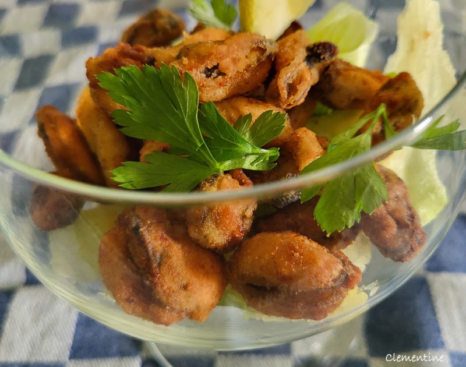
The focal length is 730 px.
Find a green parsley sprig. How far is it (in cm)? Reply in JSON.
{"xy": [184, 131], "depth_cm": 17.7}
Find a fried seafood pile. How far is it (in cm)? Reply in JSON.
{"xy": [231, 230], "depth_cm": 16.9}
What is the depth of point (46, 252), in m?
0.18
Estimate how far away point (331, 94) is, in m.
0.22
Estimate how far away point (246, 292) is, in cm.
17.5
